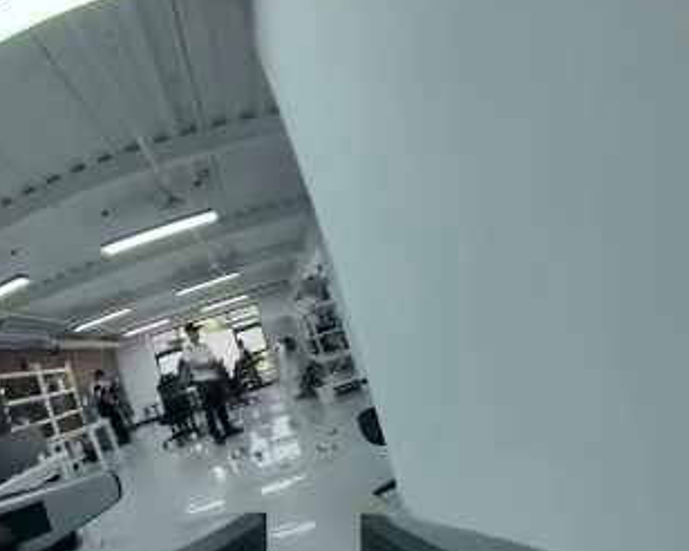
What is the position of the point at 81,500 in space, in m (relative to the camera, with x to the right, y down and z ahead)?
(-0.161, 0.132, 0.140)

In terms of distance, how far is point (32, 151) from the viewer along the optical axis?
1.894 m

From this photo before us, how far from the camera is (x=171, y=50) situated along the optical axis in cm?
180.8

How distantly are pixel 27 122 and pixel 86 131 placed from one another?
430 mm

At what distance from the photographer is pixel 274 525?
1664 millimetres

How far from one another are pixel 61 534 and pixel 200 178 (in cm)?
361.6

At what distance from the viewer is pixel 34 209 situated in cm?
219.5

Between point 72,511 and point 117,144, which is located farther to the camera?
point 117,144

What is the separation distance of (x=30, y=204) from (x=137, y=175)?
3.202ft

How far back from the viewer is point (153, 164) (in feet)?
7.913

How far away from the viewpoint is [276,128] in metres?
2.817

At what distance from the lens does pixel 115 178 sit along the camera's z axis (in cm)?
241.9

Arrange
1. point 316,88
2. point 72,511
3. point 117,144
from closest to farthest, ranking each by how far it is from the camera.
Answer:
point 72,511
point 316,88
point 117,144

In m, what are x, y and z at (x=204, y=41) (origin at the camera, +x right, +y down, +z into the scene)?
(-0.823, -1.496, 1.862)

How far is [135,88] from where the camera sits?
194.9 centimetres

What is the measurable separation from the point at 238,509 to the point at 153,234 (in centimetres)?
269.6

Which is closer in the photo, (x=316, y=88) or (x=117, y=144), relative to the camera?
(x=316, y=88)

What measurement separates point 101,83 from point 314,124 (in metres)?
1.771

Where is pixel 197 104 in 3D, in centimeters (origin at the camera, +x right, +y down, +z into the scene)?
(-107.2, -133.9, 236.5)

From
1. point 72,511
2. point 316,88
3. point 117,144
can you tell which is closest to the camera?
point 72,511

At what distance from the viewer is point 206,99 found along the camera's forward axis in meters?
2.359

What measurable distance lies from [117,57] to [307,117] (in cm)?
156.1
